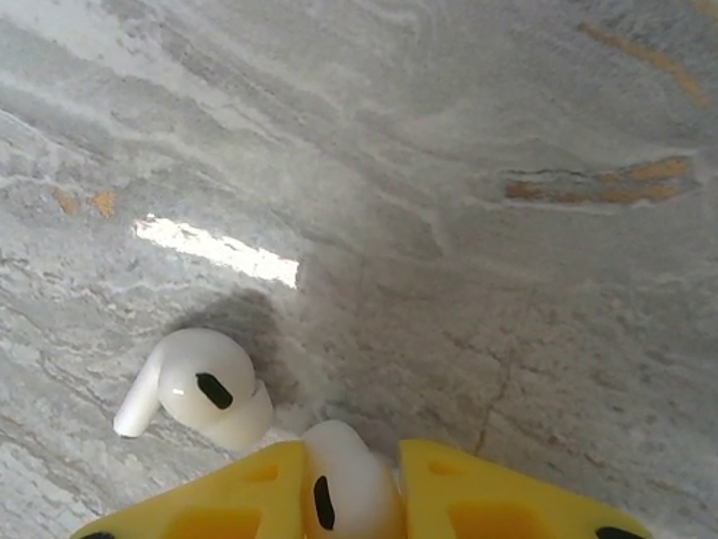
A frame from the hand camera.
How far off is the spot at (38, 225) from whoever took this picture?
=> 3.9 inches.
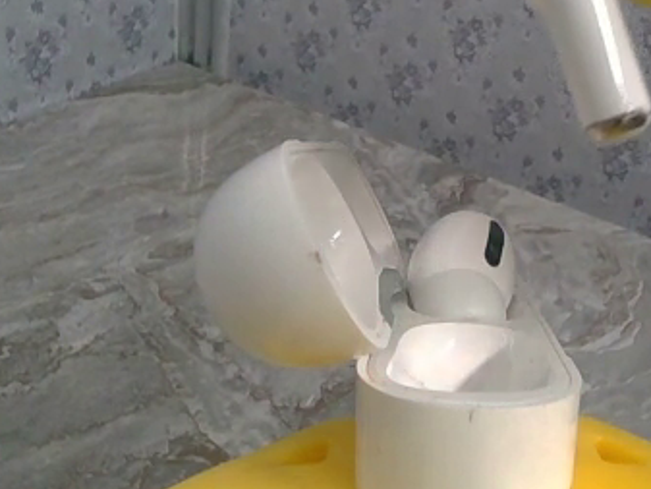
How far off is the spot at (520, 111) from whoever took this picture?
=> 28.5 inches.
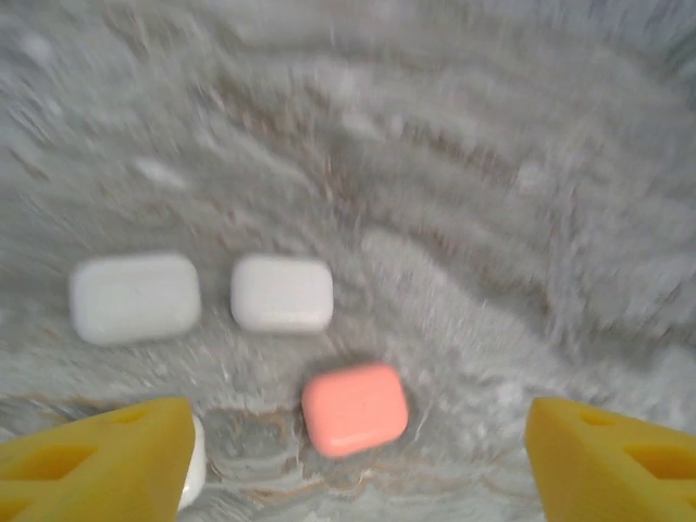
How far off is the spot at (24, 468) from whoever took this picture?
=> 2.6 inches.
